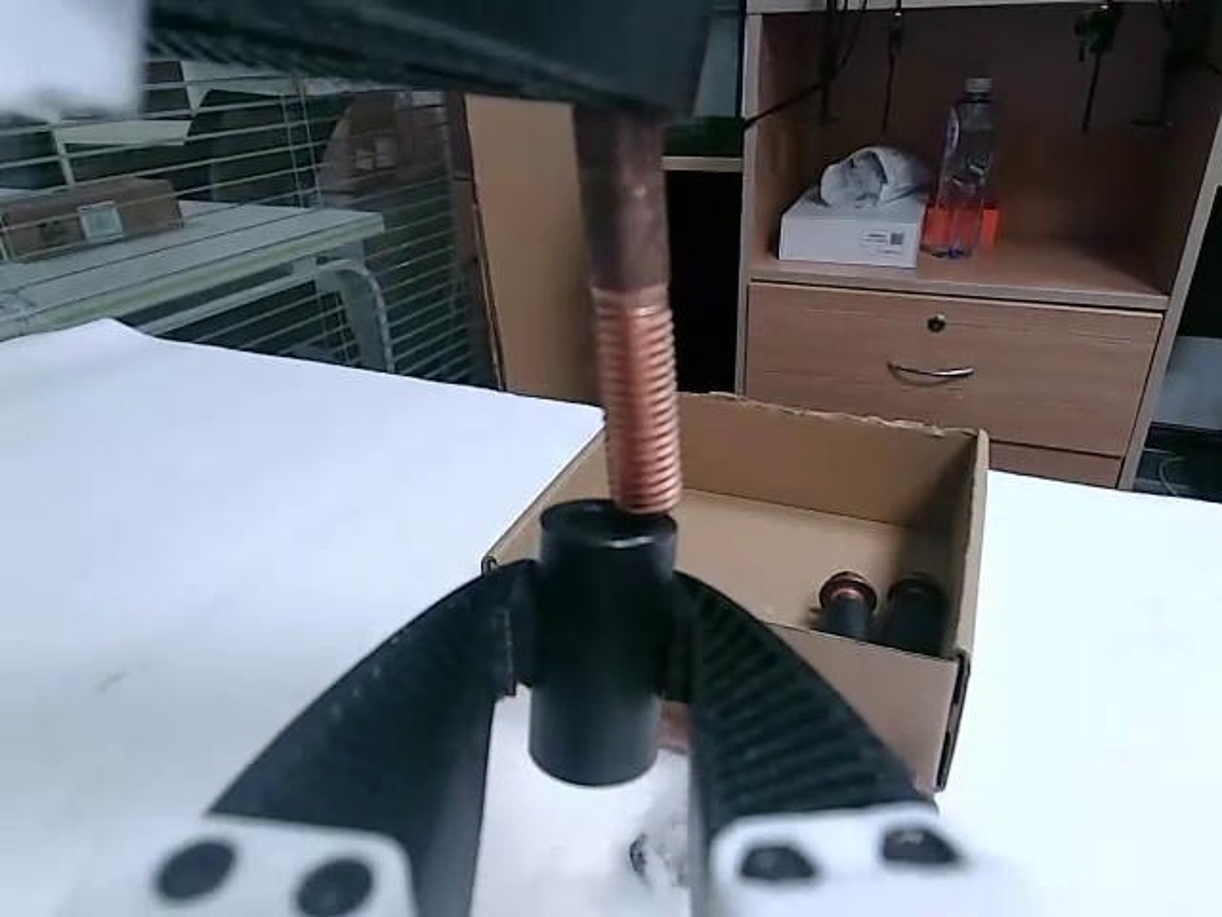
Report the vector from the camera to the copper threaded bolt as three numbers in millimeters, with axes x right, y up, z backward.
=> -1, 39, -106
